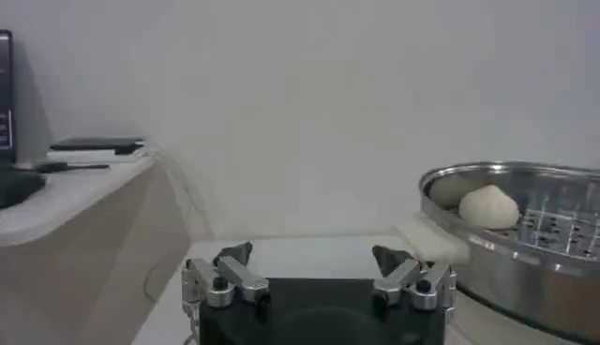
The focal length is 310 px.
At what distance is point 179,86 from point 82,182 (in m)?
0.263

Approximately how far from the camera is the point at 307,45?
612mm

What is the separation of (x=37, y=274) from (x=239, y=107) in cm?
67.1

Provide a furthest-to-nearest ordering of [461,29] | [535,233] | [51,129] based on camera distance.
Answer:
[51,129], [461,29], [535,233]

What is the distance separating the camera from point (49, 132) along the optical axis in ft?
2.182

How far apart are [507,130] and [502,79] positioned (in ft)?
0.356

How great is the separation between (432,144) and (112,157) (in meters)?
0.646

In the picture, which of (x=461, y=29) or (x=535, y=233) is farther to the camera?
(x=461, y=29)

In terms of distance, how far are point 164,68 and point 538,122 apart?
2.565ft

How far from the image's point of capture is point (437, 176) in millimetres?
443

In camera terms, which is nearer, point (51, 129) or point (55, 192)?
point (55, 192)

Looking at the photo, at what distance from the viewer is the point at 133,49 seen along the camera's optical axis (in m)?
0.619

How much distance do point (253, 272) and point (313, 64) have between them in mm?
429

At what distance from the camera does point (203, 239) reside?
2.410ft

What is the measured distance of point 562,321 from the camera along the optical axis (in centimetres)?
24.8

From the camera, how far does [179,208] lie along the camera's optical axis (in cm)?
71.3

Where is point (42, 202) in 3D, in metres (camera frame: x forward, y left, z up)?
(0.413, 0.344, -0.040)

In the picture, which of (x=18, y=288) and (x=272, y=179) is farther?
(x=18, y=288)

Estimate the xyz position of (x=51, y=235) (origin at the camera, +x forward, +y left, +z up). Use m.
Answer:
(0.737, 0.593, -0.151)

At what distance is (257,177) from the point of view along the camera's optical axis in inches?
27.17

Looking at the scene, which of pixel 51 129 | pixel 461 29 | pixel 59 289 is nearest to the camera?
pixel 461 29

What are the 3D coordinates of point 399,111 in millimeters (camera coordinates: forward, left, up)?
(644, -212, 129)

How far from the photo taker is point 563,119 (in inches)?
25.02
